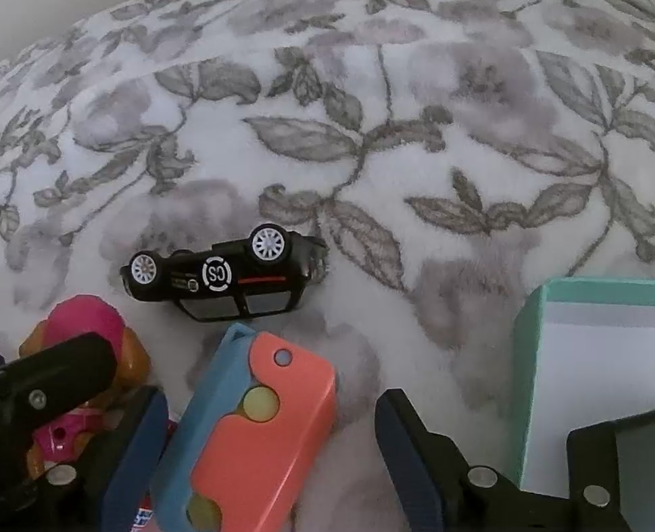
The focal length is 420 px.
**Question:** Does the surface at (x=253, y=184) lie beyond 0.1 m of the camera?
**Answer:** Yes.

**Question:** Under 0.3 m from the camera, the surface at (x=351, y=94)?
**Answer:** Yes.

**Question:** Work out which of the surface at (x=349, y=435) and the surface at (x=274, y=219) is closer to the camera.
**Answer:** The surface at (x=349, y=435).

